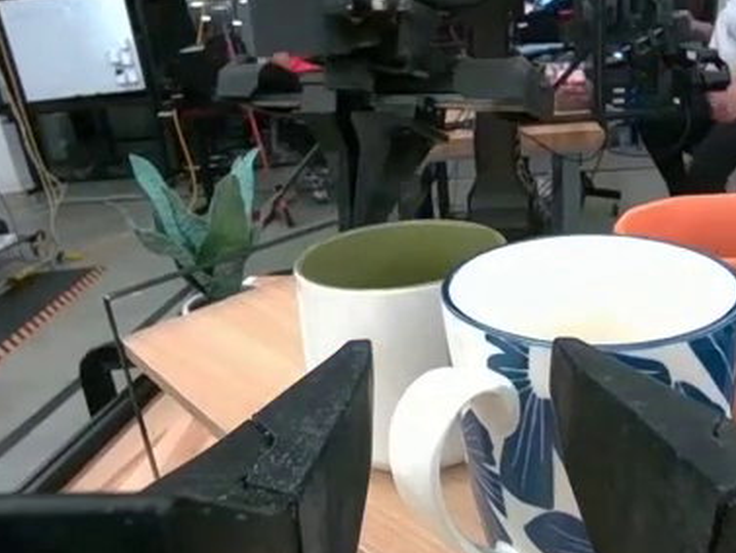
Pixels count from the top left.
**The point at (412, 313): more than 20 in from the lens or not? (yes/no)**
no

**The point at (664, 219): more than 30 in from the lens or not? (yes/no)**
no

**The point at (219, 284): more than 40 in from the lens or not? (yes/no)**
no

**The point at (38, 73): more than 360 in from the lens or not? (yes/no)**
no

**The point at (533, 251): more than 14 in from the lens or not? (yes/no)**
no

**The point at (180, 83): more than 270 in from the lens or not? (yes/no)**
no

